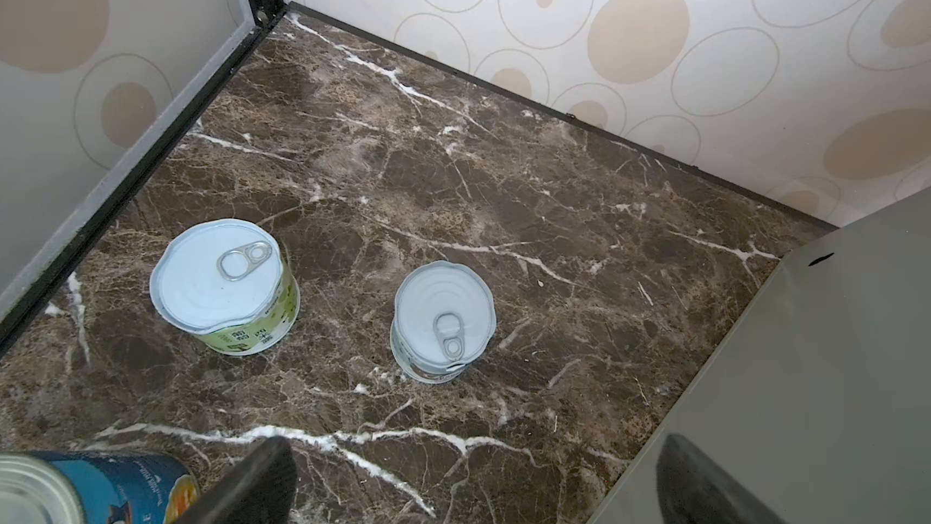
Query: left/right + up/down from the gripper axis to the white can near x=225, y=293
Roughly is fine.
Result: 16 centimeters to the left / 4 centimeters down.
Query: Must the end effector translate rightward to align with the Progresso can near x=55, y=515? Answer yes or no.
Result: No.
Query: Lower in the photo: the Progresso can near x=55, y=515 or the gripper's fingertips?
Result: The Progresso can near x=55, y=515.
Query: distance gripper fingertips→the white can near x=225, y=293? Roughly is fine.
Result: Roughly 21 centimeters.
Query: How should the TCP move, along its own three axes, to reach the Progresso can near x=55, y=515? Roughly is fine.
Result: 16 centimeters to the left / 6 centimeters down / 2 centimeters forward.
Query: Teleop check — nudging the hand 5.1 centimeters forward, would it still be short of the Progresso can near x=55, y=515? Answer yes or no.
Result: No.
